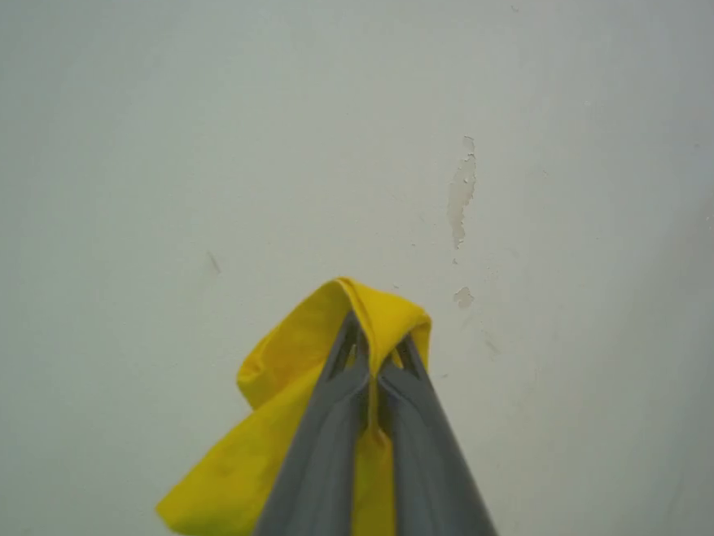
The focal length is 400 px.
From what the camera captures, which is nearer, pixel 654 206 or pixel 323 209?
pixel 323 209

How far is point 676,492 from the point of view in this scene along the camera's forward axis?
0.339 meters

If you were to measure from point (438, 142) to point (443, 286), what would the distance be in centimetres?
11.6

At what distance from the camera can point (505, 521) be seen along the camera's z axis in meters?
0.292

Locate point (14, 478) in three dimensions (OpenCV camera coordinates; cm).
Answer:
(-18.6, 11.4, 22.2)

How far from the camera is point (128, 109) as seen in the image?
25.4cm

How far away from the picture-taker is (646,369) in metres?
0.346

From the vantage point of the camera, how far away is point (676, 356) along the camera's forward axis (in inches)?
14.15

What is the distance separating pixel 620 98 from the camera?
0.382m

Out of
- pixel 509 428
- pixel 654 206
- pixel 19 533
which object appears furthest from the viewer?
pixel 654 206

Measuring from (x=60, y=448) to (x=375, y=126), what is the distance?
0.284 m

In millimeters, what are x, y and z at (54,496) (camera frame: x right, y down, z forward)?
(-167, 126, 227)

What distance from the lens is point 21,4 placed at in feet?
0.811

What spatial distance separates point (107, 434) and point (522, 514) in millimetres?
288

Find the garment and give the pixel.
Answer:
(288, 366)

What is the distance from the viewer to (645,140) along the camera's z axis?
0.385 meters

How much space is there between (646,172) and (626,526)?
0.328 m

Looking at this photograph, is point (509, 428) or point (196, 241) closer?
point (196, 241)
